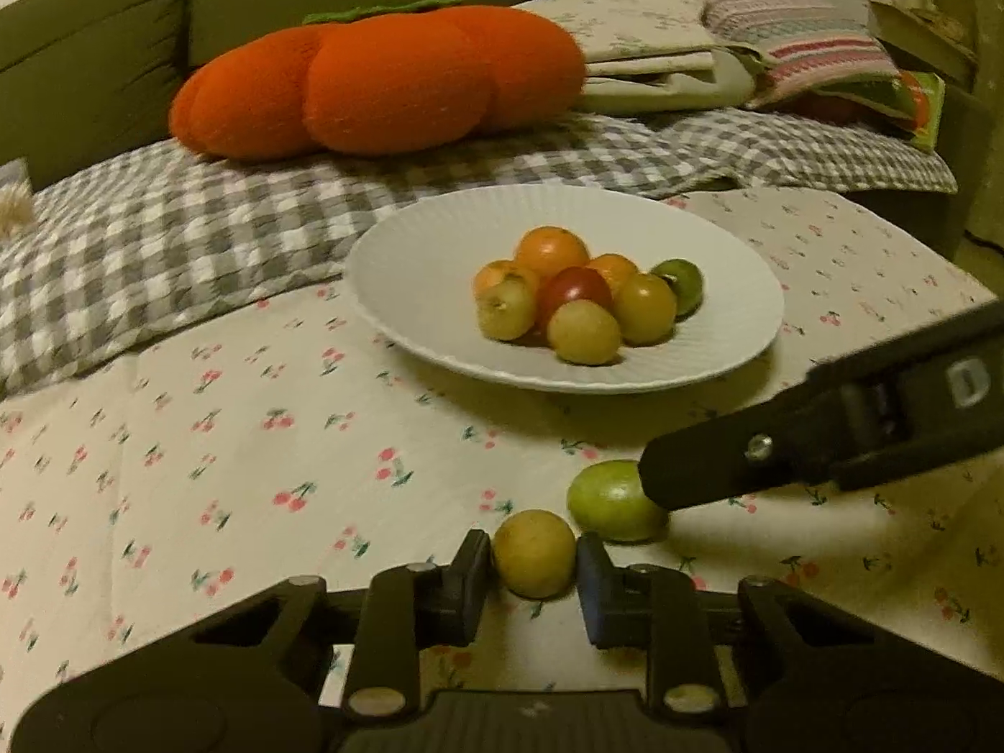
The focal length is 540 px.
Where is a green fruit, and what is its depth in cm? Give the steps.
Position in the image: (613, 500)
Edge pixels: (589, 466), (637, 544)
Apparent span = √((637 - 589)² + (544 - 466)²) = 92 px
Real span ≈ 3.0 cm
Distance from the camera = focal length · real span / apparent span = 540 · 3.0 / 92 = 17.6 cm
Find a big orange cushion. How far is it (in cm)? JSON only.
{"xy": [376, 83], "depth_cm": 27.4}
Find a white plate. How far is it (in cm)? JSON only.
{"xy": [412, 273], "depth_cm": 25.7}
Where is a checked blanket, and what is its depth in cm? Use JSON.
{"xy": [146, 230], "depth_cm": 26.4}
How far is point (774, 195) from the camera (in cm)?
40.6
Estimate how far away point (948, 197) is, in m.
0.664
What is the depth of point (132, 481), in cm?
19.0
